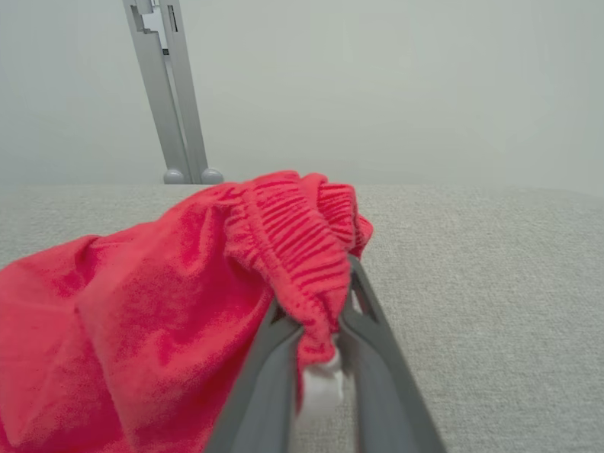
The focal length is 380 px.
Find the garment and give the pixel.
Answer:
[126, 331]

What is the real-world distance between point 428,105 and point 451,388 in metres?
0.526

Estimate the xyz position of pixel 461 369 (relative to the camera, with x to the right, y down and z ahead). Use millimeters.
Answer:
(90, 80, 206)

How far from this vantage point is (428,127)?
64.0 centimetres

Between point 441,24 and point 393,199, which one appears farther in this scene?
point 441,24

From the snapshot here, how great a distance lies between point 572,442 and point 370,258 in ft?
0.519

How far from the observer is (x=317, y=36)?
568 millimetres

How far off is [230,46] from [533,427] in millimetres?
595

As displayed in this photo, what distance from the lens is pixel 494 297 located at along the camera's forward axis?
25.2cm

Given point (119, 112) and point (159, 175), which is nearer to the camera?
point (119, 112)

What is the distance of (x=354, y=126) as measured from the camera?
25.32 inches

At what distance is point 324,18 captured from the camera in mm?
555

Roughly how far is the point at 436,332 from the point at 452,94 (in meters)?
0.498

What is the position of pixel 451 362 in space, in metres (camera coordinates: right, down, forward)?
(0.085, 0.078, 0.210)

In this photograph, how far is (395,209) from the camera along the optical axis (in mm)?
347

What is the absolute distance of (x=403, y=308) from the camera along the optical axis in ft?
0.795

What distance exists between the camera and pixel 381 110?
2.054 ft

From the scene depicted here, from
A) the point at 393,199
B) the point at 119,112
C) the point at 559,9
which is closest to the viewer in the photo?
the point at 393,199
